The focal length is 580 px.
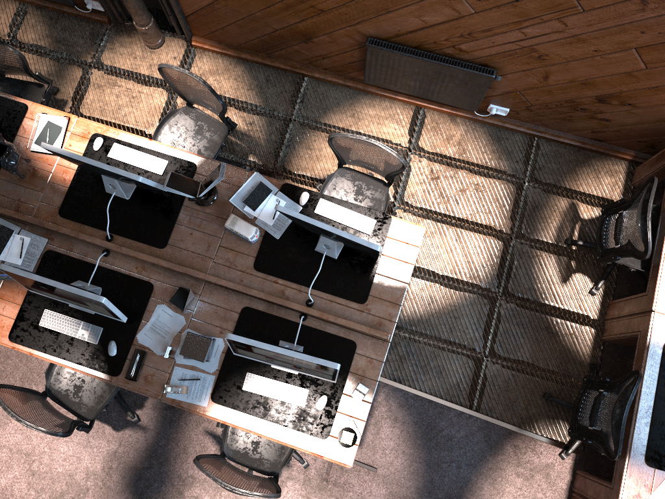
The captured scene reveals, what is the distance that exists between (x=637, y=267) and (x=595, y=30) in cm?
177

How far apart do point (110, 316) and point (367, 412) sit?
6.07ft

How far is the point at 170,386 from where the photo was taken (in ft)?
12.9

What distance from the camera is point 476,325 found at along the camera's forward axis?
4728 millimetres

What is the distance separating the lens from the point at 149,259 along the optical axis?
4.03 m

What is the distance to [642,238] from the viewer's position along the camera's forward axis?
384cm

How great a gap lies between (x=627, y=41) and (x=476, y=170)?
63.6 inches

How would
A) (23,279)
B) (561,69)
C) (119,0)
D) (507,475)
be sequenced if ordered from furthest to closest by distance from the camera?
(119,0)
(507,475)
(561,69)
(23,279)

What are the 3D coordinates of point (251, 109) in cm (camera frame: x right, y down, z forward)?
(-72, -125, 516)

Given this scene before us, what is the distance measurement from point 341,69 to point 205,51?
1.30 m

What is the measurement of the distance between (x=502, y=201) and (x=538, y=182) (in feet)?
1.19

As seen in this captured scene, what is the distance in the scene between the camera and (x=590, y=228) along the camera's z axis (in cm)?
489

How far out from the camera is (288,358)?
351 centimetres

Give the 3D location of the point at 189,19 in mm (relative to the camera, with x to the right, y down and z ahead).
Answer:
(-1227, -1976, 4958)

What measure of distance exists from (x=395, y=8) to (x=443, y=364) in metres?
2.73

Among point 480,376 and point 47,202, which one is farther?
point 480,376

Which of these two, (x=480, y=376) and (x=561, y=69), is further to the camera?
(x=480, y=376)

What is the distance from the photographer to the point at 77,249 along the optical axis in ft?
13.6

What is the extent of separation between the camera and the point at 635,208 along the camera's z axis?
13.5 ft

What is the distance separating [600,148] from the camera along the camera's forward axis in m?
4.97

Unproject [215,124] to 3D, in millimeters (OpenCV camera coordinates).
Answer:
(-940, -1008, 4644)

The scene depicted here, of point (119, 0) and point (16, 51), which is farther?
point (119, 0)

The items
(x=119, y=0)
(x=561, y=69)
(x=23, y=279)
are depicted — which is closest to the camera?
(x=23, y=279)
